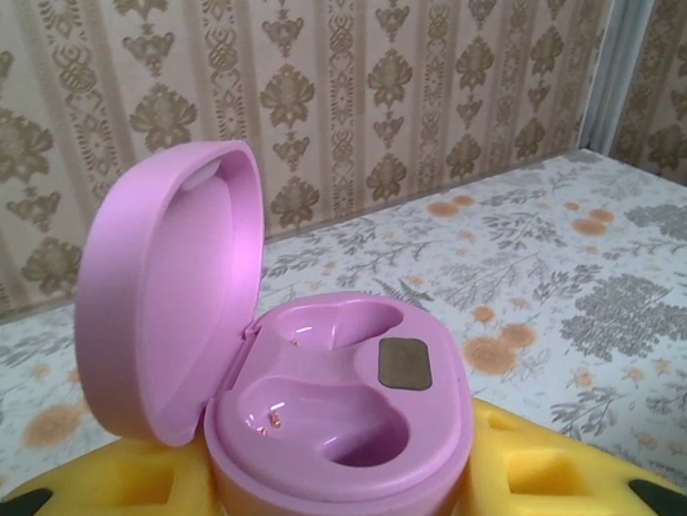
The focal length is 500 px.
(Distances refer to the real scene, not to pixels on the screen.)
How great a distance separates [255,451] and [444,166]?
2.382 feet

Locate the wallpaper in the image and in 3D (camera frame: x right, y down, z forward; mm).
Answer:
(298,64), at (-50, -218, 559)

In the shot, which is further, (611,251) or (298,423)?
(611,251)

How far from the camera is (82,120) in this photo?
0.474m

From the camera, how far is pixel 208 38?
49.6 centimetres

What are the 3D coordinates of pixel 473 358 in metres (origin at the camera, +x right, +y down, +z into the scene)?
(0.114, 0.089, 0.450)

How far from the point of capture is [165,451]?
0.230ft

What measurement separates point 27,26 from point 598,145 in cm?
84.8

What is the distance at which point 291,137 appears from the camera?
599 mm

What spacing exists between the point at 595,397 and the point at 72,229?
522 mm

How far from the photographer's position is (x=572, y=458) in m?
0.068

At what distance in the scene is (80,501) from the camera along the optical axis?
0.200ft

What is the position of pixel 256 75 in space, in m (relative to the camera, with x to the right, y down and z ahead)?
(-0.095, -0.199, 0.540)

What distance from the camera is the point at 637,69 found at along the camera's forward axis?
2.615 ft

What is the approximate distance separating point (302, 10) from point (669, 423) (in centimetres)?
50.9

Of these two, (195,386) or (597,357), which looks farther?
(597,357)

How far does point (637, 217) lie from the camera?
654 millimetres

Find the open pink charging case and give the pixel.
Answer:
[337,451]

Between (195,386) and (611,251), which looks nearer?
(195,386)
